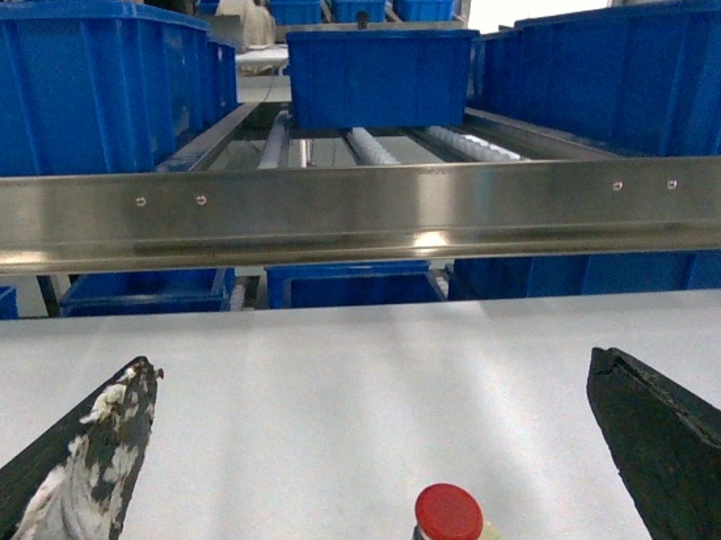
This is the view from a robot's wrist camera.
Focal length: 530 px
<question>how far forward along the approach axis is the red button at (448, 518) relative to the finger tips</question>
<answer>10.0 cm.</answer>
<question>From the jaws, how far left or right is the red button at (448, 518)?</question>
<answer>Right by 5.9 cm.</answer>
